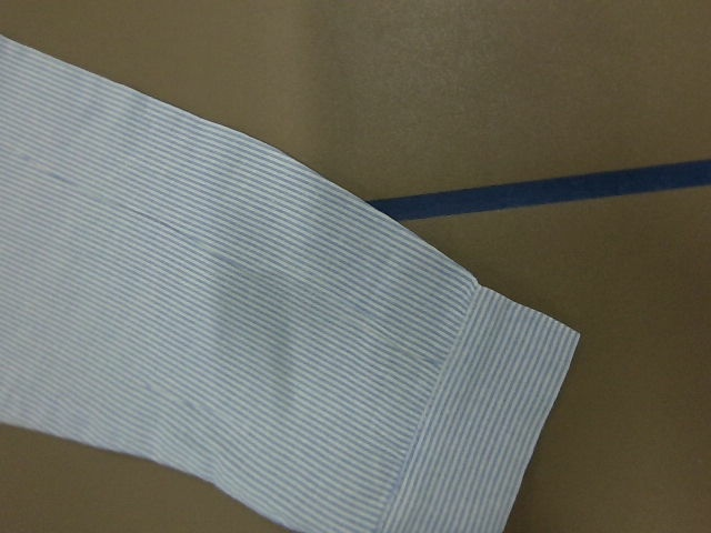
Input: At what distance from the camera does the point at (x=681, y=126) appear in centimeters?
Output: 20.2 cm
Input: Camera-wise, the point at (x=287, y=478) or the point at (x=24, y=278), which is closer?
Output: the point at (x=287, y=478)
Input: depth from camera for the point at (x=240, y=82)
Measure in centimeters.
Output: 23.3 cm
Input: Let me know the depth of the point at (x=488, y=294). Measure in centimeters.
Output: 20.5 cm
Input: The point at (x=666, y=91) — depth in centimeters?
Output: 20.4 cm
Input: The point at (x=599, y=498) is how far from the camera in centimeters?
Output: 20.2 cm
